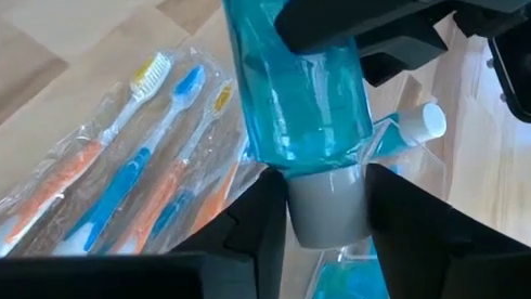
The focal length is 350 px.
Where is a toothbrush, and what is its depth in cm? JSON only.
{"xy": [77, 243], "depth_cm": 16.7}
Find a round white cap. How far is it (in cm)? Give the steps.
Pixel: (327, 199)
Edges: (290, 217), (366, 202)
Size in the image = √((366 - 290)² + (217 - 202)²) = 77 px
True size ≈ 2.0 cm
Distance from the camera = focal length × true size / size in the image = 350 × 2.0 / 77 = 9.1 cm
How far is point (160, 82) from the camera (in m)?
0.221
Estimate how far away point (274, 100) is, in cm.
8.8
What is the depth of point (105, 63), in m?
0.209
